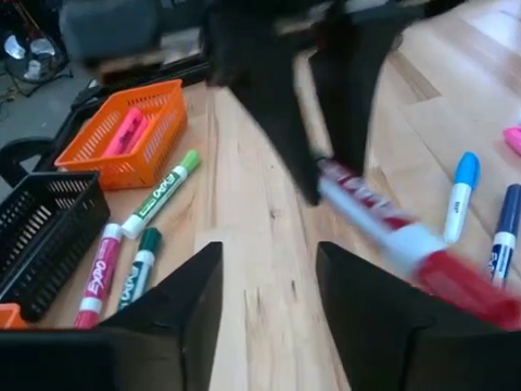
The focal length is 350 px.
Does a 0.4 m forward stroke of the gripper carry the fingertips past the black bin at column 5, row 255?
[A] Yes [B] No
-> [A] Yes
Does going left move the gripper toward the black bin at column 5, row 255?
[A] No [B] Yes
-> [B] Yes
From what you can see on screen, is the orange bin at column 134, row 169 up or down from the red marker at column 416, row 250?
[A] up [B] down
-> [A] up
is the claw on the right of the red marker at column 416, row 250?
[A] No [B] Yes
-> [A] No
Horizontal position check: is the orange bin at column 134, row 169 right or left of the black bin at column 5, row 255 in the image?
[A] left [B] right
-> [B] right
does moving the black bin at column 5, row 255 to the red marker at column 416, row 250 mean bringing it closer to the camera or farther from the camera?
[A] farther [B] closer
-> [B] closer
If the red marker at column 416, row 250 were pushed to the orange bin at column 134, row 169, would it move closer to the viewer or farther from the viewer?
[A] farther [B] closer
-> [A] farther
